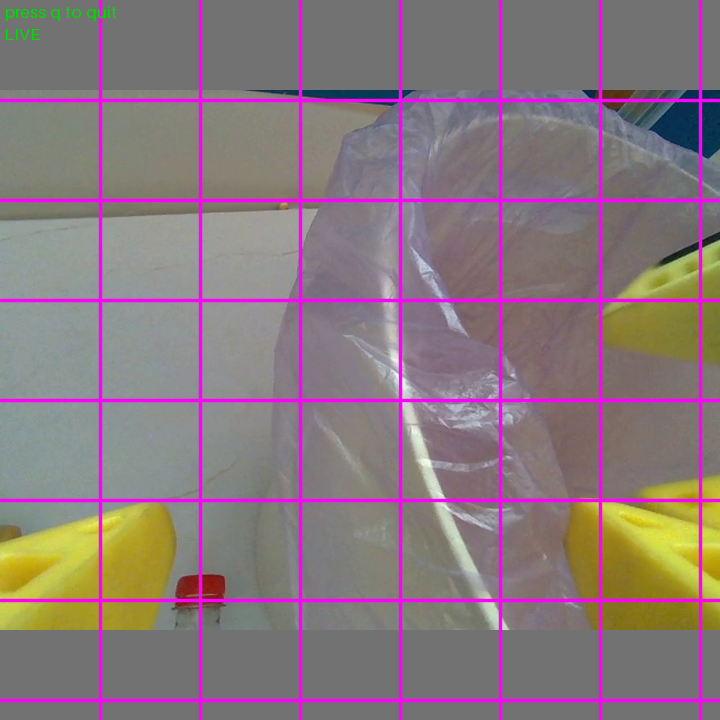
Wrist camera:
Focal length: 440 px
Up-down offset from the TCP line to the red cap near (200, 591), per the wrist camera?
17.9 centimeters down

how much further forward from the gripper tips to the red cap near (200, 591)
about 11.6 centimeters

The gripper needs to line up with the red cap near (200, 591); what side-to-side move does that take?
10.3 centimeters to the left

